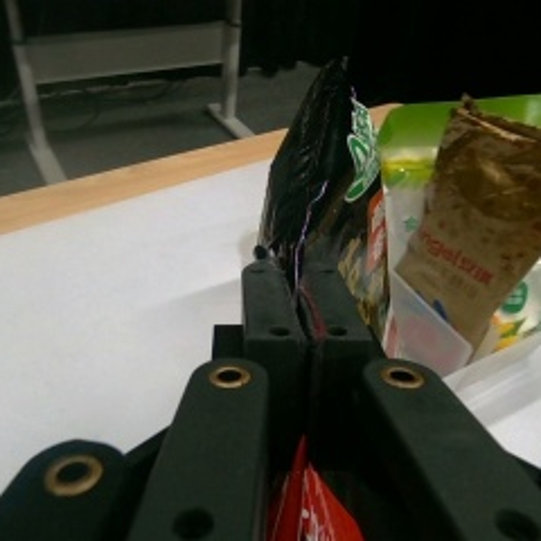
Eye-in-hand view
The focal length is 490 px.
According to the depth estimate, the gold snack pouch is 27.3 cm from the camera.
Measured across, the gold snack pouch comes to 7.9 cm.
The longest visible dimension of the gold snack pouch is 12.7 cm.
